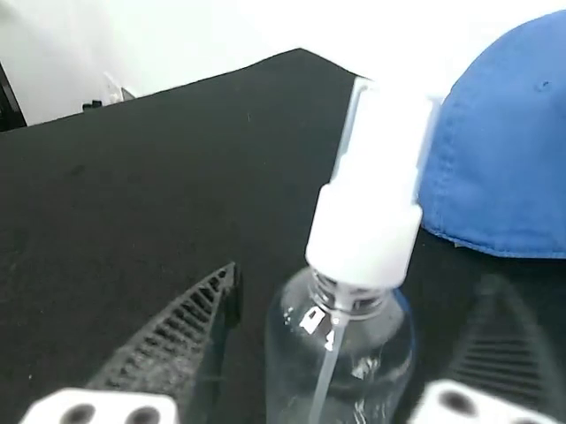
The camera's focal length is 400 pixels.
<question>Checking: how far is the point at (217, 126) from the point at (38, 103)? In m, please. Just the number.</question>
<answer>1.347</answer>
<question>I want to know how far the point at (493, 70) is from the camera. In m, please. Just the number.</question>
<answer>0.213</answer>
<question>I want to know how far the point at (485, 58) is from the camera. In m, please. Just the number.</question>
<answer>0.221</answer>
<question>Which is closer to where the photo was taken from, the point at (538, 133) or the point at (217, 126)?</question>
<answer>point at (538, 133)</answer>
